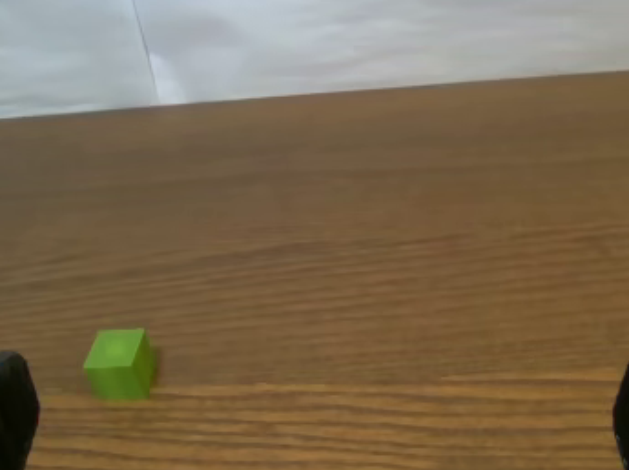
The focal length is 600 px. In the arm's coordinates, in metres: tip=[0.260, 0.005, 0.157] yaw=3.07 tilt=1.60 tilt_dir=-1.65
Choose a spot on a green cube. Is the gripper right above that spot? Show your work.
Green cube: pixel (119, 361)
Going straight down, the gripper lands: below the image
Error right in the image ≈ -0.130 m
Error up in the image ≈ 0.141 m
Image right, in the arm's axes = (cos(yaw), sin(yaw)) = (cos(3.07), sin(3.07)) = (-0.997, 0.072)
Image up, in the arm's axes = (-sin(yaw), cos(yaw)) = (-0.072, -0.997)
Move = error right × image right + error up × image up = -0.130 × (-0.997, 0.072) + 0.141 × (-0.072, -0.997) = (0.119, -0.150) m
New position = tip + move = (0.260, 0.005) + (0.119, -0.150) = (0.379, -0.145) m
Length of the move = √(0.119² + (-0.150)²) = 0.191 m
Lined up (within 0.02 m)? 0.191 ≥ 0.02, so no
